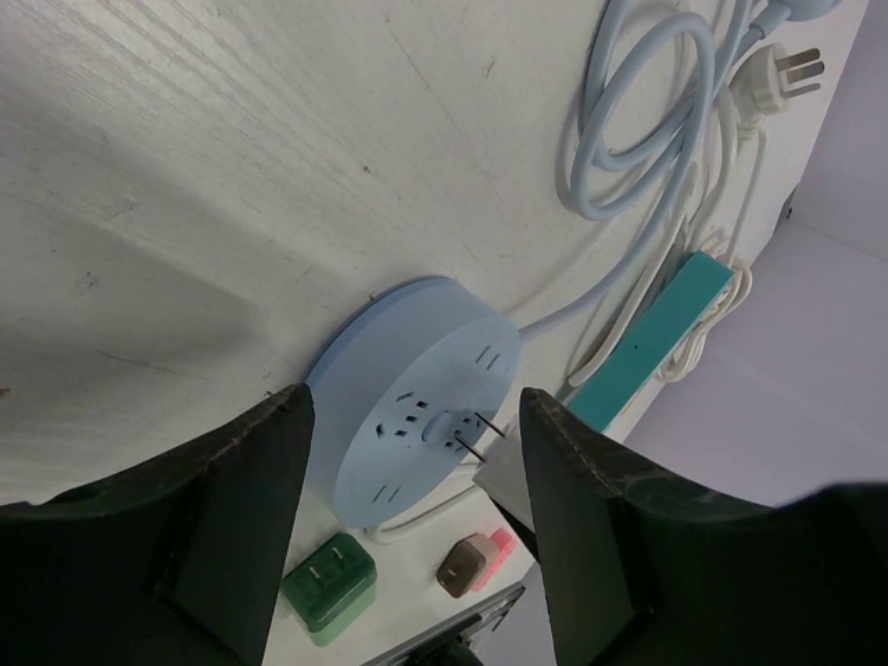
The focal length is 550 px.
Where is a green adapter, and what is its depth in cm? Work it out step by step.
Pixel: (330, 588)
Opposite edges: (300, 616), (370, 557)
Size in pixels = √((370 - 300)² + (616 - 557)²) = 92 px
True size ≈ 4.0 cm
Distance from the camera = focal length · true size / size in pixels = 550 · 4.0 / 92 = 23.9 cm
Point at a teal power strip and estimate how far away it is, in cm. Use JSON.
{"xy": [686, 299], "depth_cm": 39.3}
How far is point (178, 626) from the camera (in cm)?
7.5
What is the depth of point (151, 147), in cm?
10.7
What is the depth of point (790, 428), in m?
0.81
